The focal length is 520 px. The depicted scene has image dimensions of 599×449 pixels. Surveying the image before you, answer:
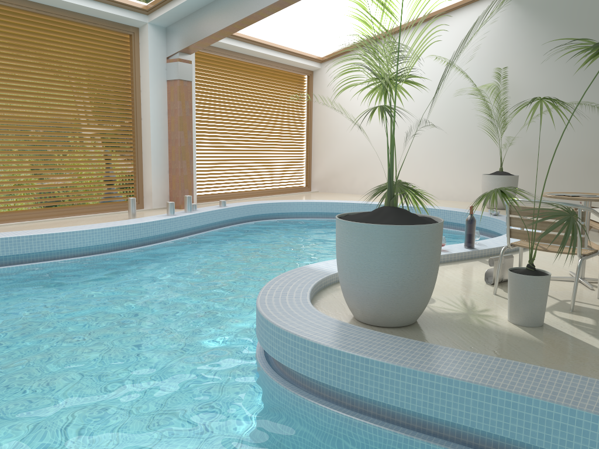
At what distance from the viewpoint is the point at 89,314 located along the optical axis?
4.09m

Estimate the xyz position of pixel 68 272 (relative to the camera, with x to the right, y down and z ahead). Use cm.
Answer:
(-242, 51, 543)

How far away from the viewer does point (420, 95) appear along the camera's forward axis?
1148 centimetres

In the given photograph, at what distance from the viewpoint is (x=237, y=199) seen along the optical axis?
34.9ft

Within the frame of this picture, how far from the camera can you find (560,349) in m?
2.82

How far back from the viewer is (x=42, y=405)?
2.65 metres

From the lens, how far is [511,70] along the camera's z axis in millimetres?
10390

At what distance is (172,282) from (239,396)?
8.30 feet

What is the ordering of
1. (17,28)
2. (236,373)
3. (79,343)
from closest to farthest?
1. (236,373)
2. (79,343)
3. (17,28)

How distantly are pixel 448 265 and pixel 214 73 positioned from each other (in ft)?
23.9

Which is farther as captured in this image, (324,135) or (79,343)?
(324,135)

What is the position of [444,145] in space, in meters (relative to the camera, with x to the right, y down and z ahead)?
(3.17, -1.71, 11.31)

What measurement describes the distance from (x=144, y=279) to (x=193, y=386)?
2.53 meters

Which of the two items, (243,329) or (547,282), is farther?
(243,329)

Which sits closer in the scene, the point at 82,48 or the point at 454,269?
the point at 454,269

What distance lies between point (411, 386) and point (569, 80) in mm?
9446

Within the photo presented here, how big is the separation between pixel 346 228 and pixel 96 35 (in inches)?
270

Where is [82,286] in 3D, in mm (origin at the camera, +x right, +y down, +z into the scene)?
(-2048, 589, 4901)

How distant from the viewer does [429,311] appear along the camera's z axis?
3.46m

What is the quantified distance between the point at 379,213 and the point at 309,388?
3.64 feet

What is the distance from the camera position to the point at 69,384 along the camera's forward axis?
2878 millimetres

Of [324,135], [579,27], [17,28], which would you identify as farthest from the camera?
[324,135]

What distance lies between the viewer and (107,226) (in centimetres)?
641
